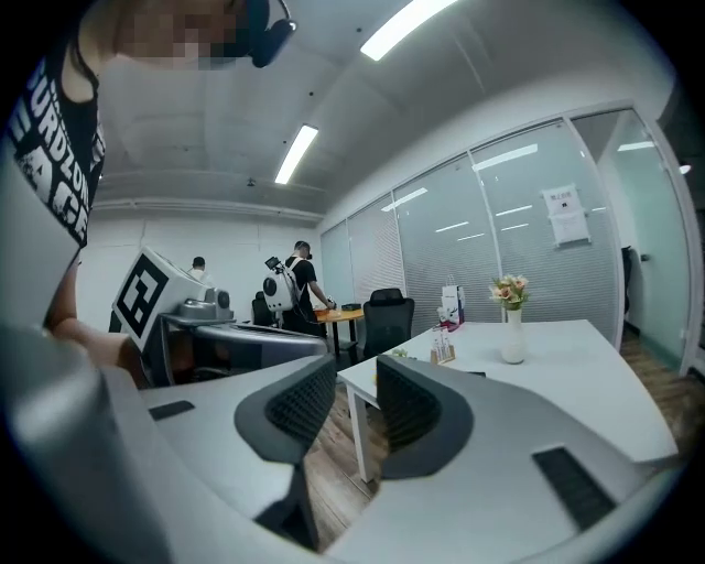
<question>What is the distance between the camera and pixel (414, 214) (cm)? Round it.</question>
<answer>Estimated at 198 cm.</answer>
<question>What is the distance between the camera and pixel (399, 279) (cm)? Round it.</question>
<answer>Estimated at 223 cm.</answer>
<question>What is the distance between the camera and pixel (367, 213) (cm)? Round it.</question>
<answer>Estimated at 269 cm.</answer>
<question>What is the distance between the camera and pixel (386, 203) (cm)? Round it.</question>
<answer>Estimated at 235 cm.</answer>
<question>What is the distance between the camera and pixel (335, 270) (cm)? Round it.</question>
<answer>Estimated at 358 cm.</answer>
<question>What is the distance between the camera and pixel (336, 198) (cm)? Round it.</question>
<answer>Estimated at 343 cm.</answer>
